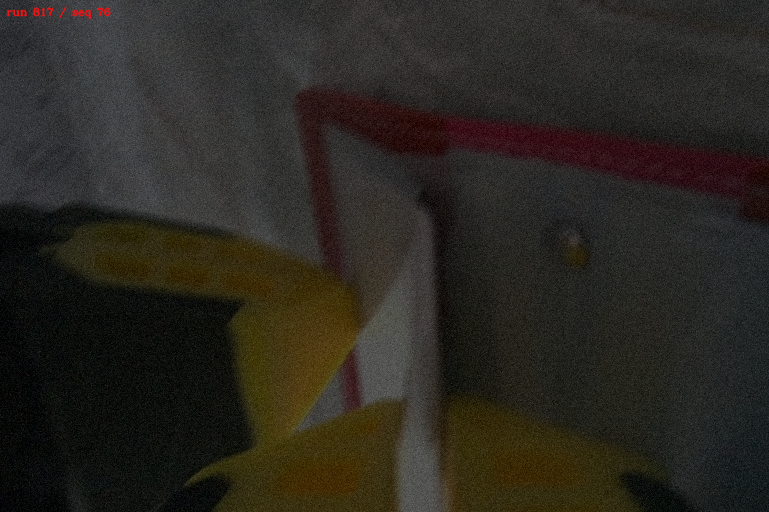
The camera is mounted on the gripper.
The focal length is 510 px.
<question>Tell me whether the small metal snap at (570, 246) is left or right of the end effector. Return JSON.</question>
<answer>{"value": "right"}</answer>
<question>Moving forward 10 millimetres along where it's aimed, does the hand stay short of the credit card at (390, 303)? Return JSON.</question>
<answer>{"value": true}</answer>
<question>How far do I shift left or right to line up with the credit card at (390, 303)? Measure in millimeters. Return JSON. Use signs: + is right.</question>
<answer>{"right_mm": -7}</answer>
